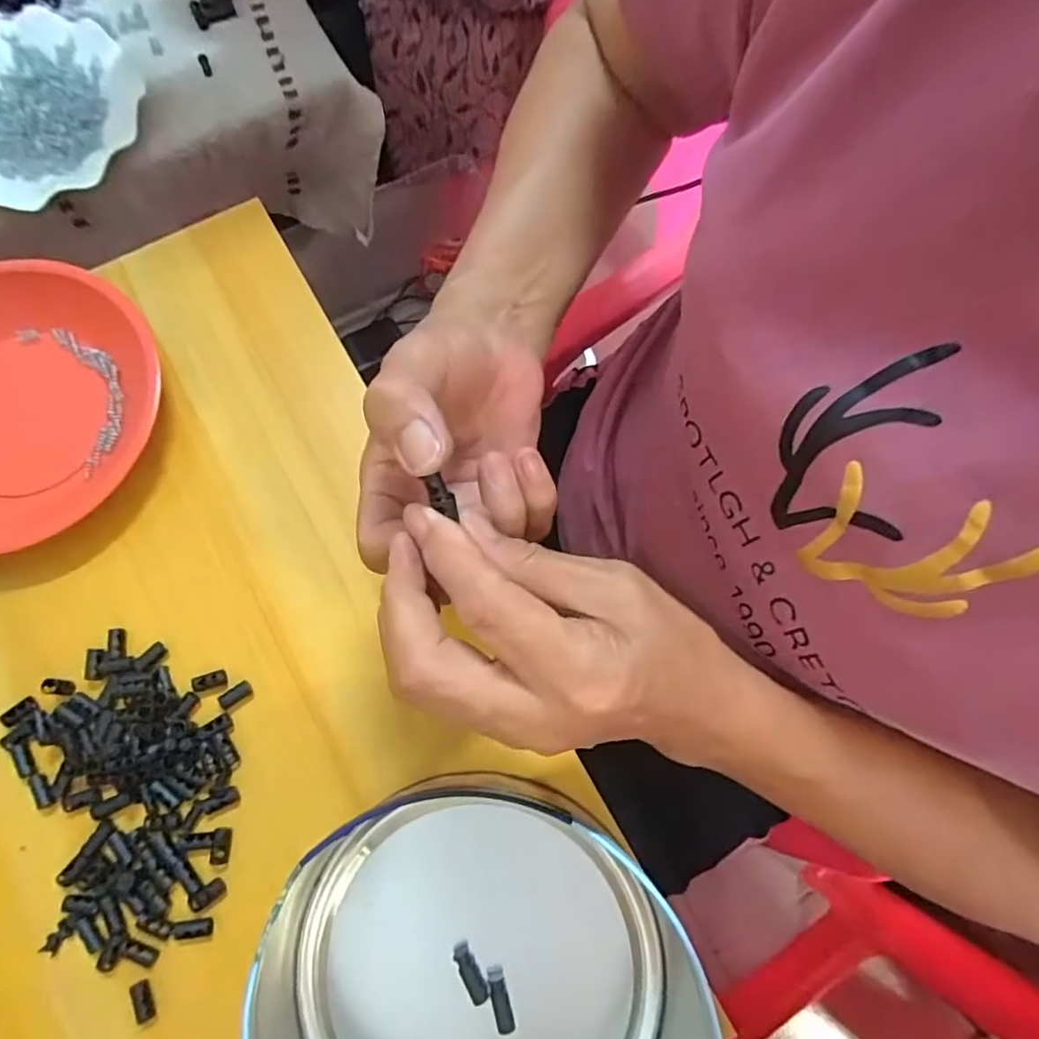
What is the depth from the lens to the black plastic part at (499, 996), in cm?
30.1
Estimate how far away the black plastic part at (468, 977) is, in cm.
30.3
